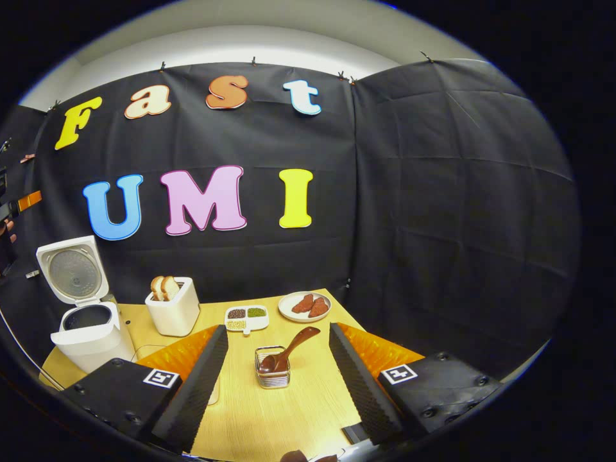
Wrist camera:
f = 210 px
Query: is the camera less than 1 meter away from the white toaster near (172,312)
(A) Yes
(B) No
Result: (A)
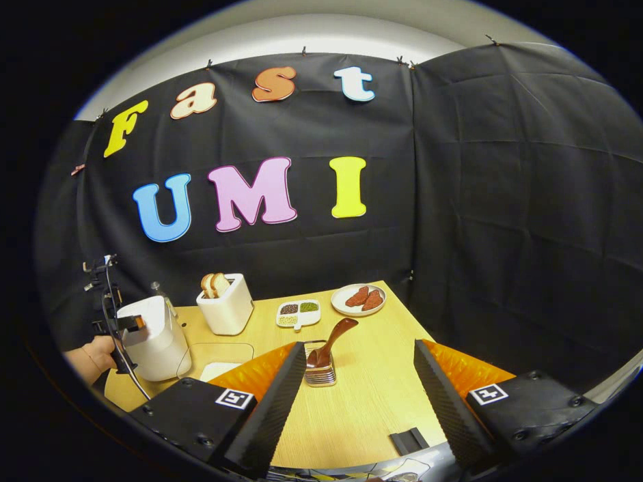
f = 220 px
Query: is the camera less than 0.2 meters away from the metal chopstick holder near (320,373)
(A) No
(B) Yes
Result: (A)
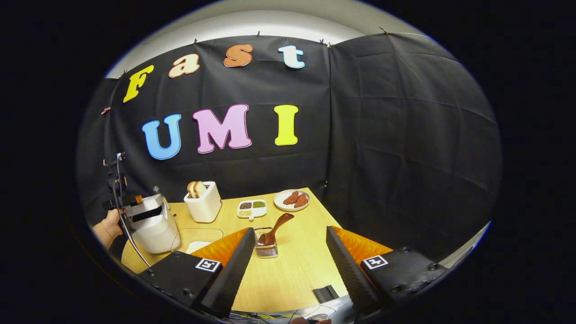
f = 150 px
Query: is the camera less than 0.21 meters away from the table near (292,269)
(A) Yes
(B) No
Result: (B)
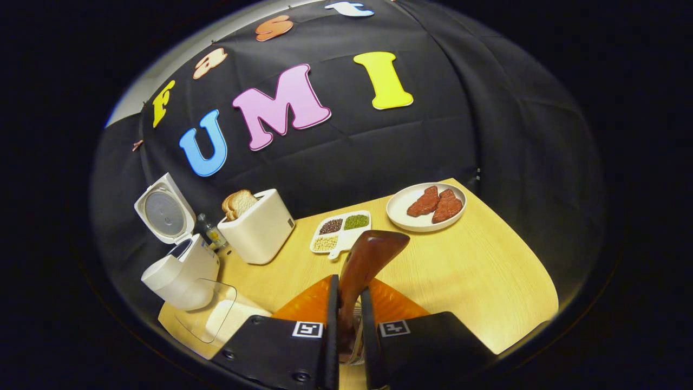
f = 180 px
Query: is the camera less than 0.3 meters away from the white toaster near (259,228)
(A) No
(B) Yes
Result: (A)
